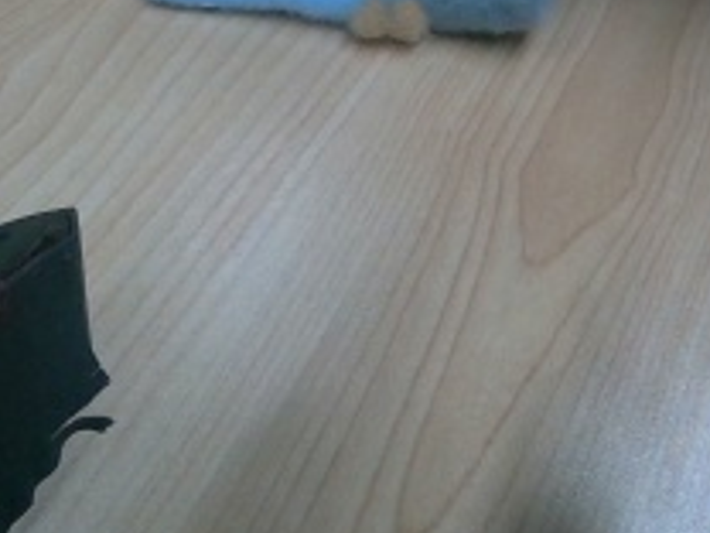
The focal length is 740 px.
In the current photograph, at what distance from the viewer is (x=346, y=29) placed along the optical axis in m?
0.187

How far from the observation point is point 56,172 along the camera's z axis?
15.8cm

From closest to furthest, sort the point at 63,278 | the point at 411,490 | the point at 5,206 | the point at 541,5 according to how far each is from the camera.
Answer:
the point at 63,278 < the point at 411,490 < the point at 5,206 < the point at 541,5

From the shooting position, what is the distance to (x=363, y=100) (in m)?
0.173

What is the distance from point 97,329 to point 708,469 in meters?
0.109

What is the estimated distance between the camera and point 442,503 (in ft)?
0.397

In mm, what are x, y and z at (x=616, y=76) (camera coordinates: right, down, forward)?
(63, -46, 179)

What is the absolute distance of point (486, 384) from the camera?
13.3 cm

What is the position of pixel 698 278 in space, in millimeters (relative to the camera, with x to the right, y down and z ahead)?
(67, 2, 146)

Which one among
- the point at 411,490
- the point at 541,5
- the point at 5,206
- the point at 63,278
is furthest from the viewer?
the point at 541,5

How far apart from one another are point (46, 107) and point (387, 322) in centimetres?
9.6

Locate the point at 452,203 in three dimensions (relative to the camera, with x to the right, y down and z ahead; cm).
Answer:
(2.0, -1.3, 15.6)

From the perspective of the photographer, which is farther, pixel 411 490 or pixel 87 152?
pixel 87 152

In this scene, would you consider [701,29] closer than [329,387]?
No

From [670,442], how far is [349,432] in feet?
0.178

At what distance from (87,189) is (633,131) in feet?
0.400

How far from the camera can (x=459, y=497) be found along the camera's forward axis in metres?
0.122

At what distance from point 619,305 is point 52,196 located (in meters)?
0.117

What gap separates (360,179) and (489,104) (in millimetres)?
38

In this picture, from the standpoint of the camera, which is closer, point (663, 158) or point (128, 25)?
point (663, 158)

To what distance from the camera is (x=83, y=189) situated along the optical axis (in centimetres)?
15.6

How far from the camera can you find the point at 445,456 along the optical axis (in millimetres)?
125

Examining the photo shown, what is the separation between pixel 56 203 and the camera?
153 millimetres
